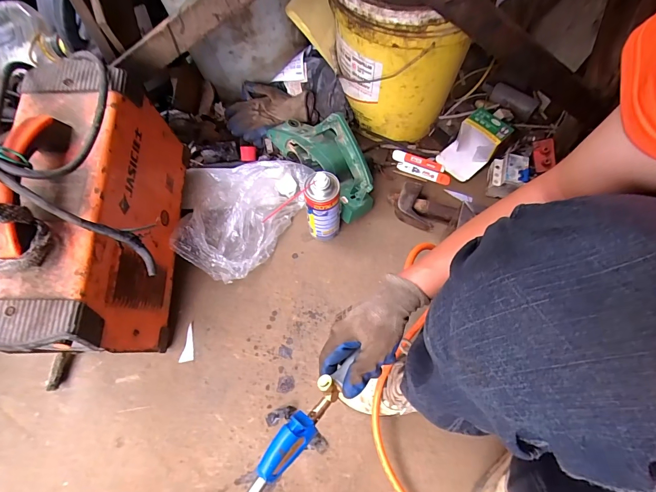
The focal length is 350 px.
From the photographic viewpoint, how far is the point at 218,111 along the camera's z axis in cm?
86.9

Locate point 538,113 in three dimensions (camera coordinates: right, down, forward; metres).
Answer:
(0.487, -0.307, 0.805)

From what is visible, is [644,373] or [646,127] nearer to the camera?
[644,373]

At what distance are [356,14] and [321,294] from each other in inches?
19.67

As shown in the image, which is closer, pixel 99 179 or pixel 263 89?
pixel 99 179

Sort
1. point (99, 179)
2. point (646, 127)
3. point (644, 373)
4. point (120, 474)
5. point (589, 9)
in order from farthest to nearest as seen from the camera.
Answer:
point (589, 9) > point (120, 474) > point (99, 179) > point (646, 127) > point (644, 373)

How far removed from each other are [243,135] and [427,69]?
42.2 cm

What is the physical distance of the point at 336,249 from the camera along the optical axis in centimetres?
72.2

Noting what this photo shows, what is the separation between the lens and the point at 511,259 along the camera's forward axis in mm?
153

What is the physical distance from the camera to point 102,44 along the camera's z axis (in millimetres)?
624

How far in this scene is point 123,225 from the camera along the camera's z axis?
20.23 inches

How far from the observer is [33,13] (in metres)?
0.76

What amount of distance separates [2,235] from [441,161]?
2.553 feet

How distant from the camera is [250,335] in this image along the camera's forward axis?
0.66 meters

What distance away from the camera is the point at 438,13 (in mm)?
526

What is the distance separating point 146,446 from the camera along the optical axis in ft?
1.92

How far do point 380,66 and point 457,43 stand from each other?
0.13m

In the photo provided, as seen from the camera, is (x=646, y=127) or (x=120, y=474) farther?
(x=120, y=474)

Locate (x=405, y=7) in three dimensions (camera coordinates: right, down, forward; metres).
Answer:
(0.120, -0.368, 0.536)

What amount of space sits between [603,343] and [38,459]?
811mm

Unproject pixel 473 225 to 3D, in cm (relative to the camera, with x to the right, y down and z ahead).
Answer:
(17.9, -2.5, 42.5)

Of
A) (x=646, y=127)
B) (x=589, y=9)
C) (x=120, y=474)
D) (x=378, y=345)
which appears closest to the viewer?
(x=646, y=127)

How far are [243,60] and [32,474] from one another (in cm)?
88.6
